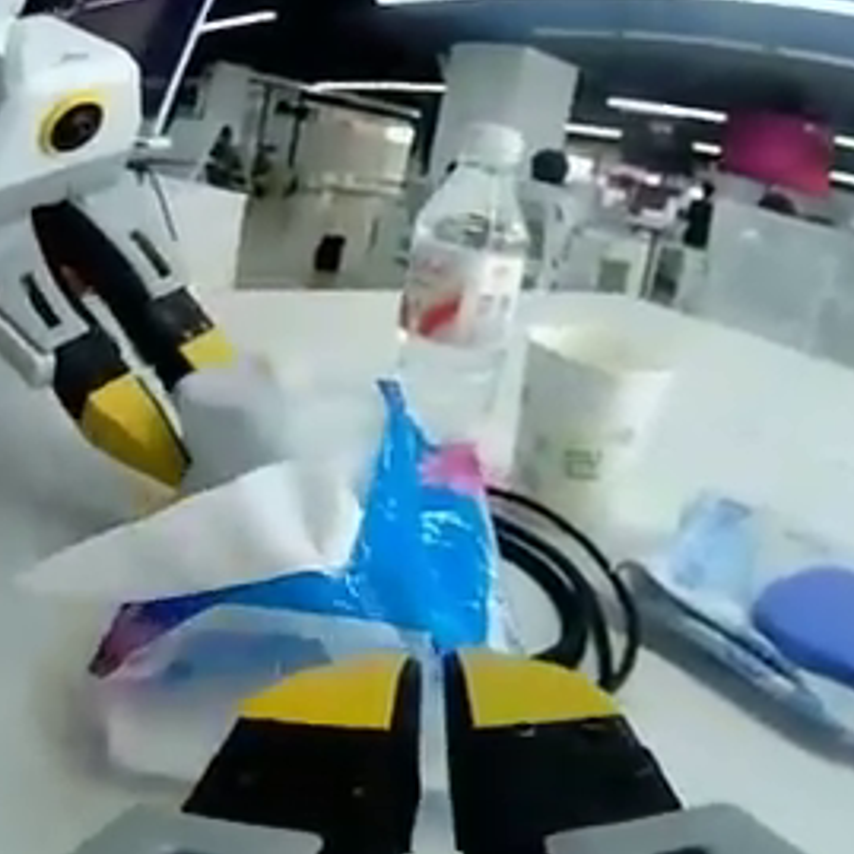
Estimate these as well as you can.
What gripper opening do I need for the paper cup at column 595, row 388 (inches)? Answer in a sentence.

The true width of the paper cup at column 595, row 388 is 2.3 in.

What distance is there between the paper cup at column 595, row 388 and the bottle at column 468, row 249 (inches)? Answer in a sentence.

A straight line from the paper cup at column 595, row 388 to the bottle at column 468, row 249 would be 3.9 in long.

Which is closest to the camera between the bottle at column 468, row 249 and the paper cup at column 595, row 388? Answer in a sentence.

Weighing the bottle at column 468, row 249 against the paper cup at column 595, row 388 for camera distance, the nearer is the paper cup.

